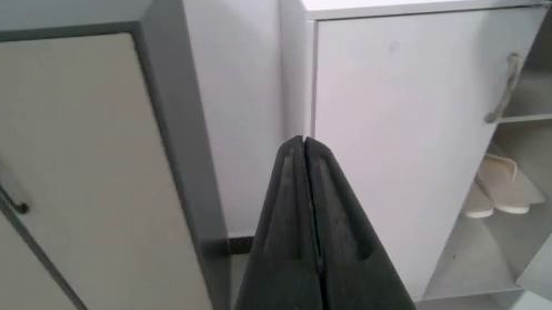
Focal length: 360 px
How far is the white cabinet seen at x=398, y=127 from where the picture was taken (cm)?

around 45.7 centimeters

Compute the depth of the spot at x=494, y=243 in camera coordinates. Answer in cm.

around 84.5 centimeters

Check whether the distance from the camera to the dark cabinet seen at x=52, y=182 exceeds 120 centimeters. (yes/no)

no

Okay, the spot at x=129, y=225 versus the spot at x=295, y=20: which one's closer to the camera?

the spot at x=295, y=20

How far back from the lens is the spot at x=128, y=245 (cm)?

around 56.3 centimeters

